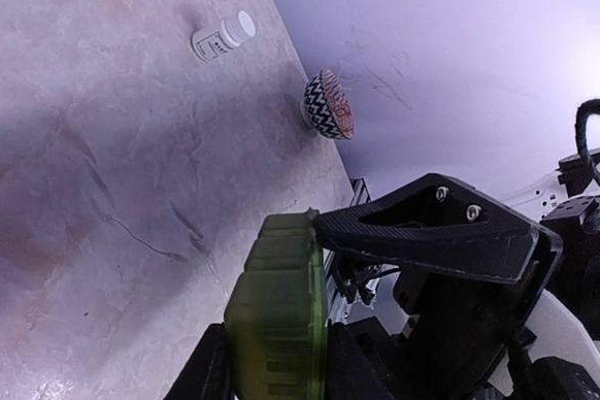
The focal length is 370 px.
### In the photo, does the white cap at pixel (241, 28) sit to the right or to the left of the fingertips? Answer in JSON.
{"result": "left"}

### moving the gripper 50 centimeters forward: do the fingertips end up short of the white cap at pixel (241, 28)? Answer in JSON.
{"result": false}

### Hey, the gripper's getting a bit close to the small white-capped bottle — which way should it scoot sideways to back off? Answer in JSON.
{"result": "right"}

